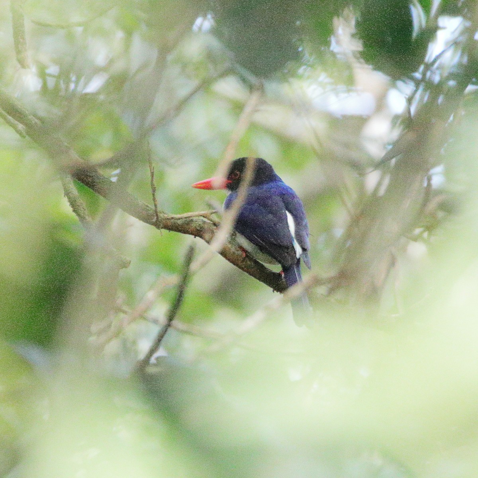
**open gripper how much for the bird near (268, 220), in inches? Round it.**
3 inches

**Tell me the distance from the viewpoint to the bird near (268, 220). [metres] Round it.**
0.84 metres from the camera.

